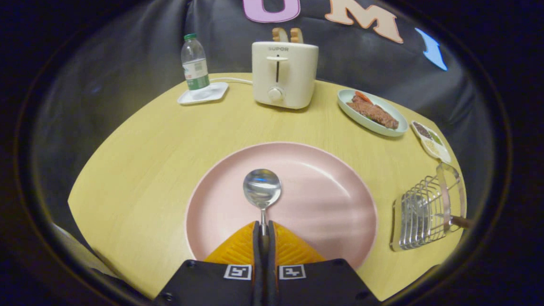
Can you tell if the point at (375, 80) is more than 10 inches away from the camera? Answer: yes
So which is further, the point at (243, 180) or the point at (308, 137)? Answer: the point at (308, 137)
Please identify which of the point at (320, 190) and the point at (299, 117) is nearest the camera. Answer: the point at (320, 190)
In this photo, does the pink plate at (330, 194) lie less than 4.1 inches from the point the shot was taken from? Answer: no
